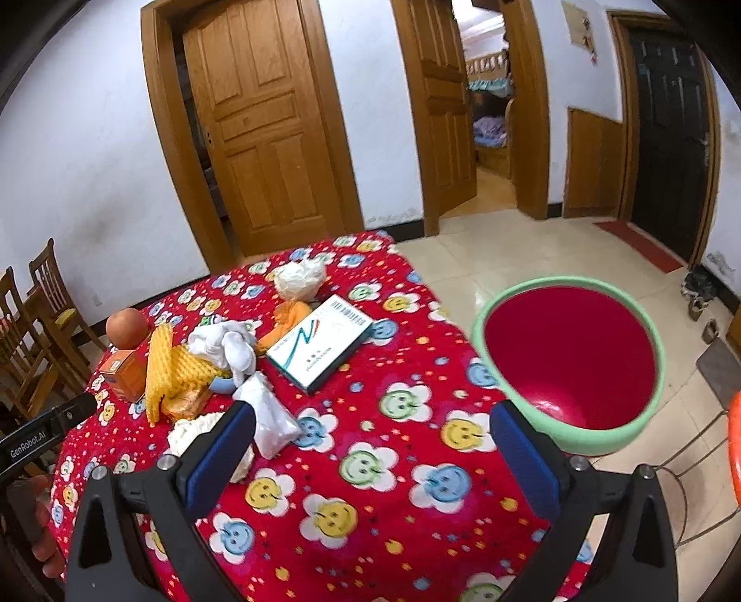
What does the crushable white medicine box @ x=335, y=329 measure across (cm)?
5.2
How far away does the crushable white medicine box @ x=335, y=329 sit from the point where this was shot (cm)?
25.0
